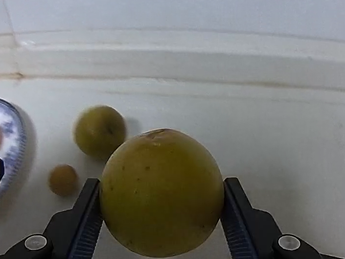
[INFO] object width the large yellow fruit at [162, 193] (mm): 44
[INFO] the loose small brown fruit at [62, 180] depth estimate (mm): 237
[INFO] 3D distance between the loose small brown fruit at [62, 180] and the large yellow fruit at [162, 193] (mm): 169
